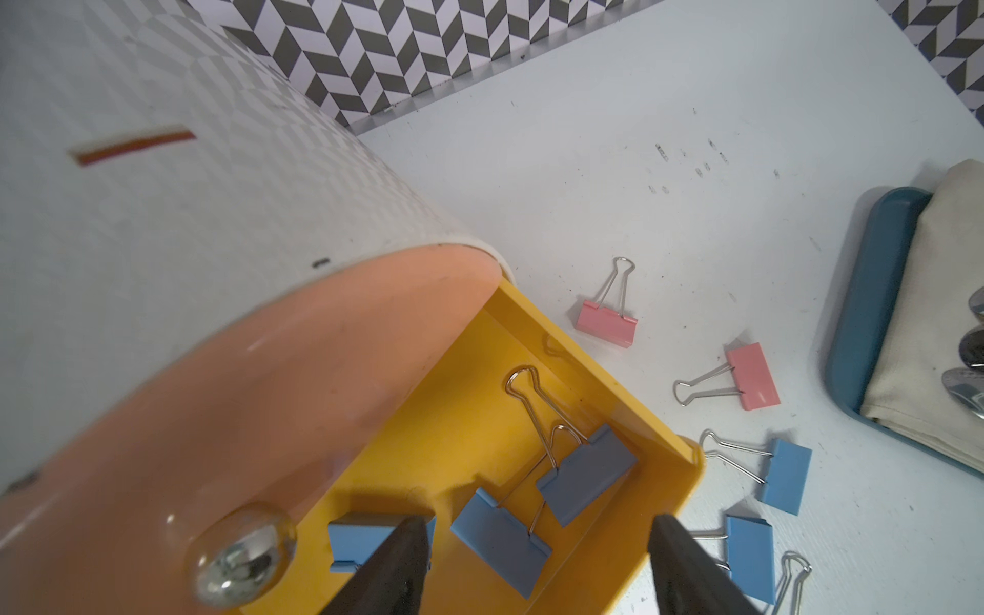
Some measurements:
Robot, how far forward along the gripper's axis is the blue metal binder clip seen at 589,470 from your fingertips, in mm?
72
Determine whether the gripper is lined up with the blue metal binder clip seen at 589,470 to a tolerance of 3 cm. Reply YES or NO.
NO
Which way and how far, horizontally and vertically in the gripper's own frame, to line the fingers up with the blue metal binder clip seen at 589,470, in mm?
36 to the right, then 59 down
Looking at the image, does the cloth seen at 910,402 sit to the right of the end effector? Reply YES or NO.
YES
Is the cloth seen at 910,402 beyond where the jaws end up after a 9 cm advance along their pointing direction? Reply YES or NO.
YES
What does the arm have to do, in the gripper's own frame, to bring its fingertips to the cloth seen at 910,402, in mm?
317 to the right, then 87 down, then 163 forward
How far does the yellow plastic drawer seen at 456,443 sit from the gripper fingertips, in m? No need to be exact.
0.11
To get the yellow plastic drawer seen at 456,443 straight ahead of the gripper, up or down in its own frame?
down
